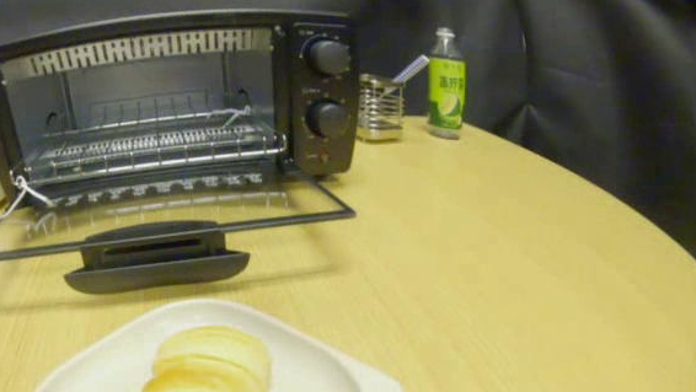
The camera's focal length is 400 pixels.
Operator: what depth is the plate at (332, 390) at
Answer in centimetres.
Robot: That's 16.2 centimetres.
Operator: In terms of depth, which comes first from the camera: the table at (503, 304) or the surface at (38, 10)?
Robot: The table at (503, 304), it seems.
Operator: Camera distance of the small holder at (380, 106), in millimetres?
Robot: 540 millimetres.
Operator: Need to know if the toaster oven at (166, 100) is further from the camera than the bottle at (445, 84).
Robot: no
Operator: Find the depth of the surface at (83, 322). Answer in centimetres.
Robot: The depth is 17.5 centimetres.
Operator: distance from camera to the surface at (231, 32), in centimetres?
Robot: About 29.9 centimetres from the camera.
